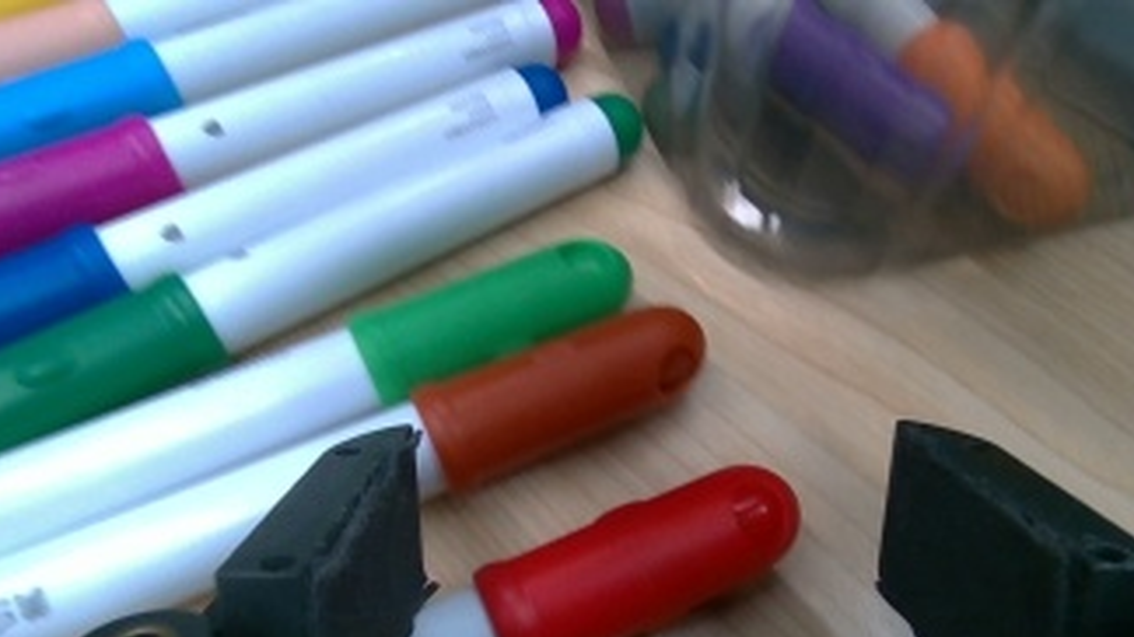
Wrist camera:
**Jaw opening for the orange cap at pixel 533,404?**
0.6 in

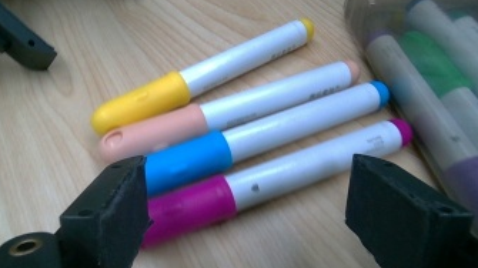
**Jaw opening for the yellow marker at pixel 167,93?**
0.6 in

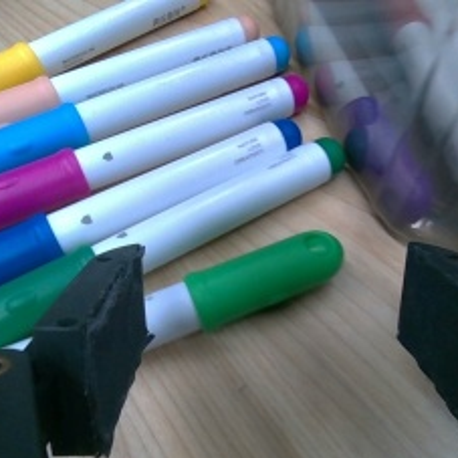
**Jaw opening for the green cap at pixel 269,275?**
0.6 in

